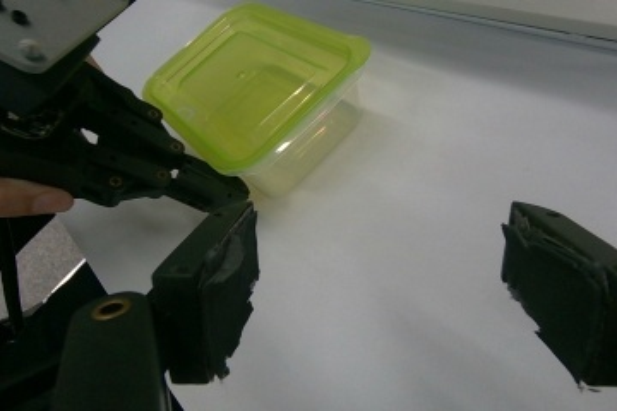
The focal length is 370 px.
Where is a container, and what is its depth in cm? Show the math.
Position in the image: (252, 91)
Edge pixels: (200, 155), (327, 28)
Size in pixels = √((327 − 200)² + (155 − 28)²) = 180 px
Real size ≈ 10.9 cm
Distance from the camera = focal length × real size ÷ size in pixels = 370 × 10.9 ÷ 180 = 22.4 cm
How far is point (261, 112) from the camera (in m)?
0.217
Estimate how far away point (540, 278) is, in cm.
8.3
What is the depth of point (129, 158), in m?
0.192
